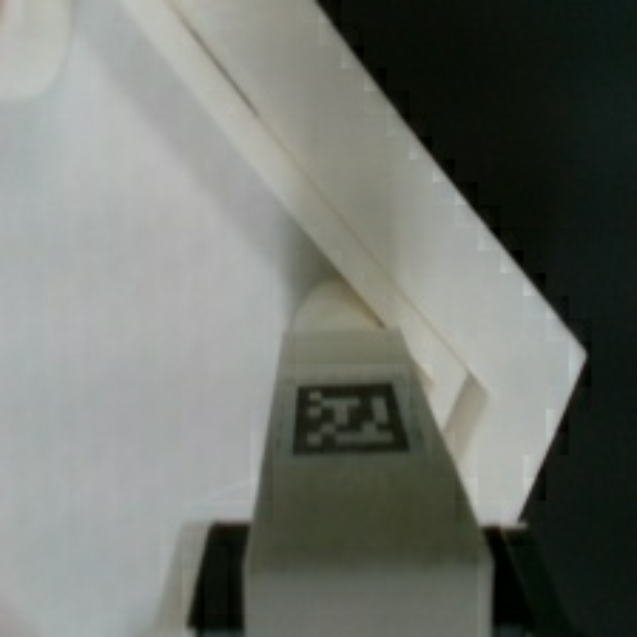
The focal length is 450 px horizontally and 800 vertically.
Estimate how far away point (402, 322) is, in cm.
12.1
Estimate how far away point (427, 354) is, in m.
0.122
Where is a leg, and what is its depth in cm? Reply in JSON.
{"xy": [354, 427], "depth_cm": 8.0}
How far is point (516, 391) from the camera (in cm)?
12.4
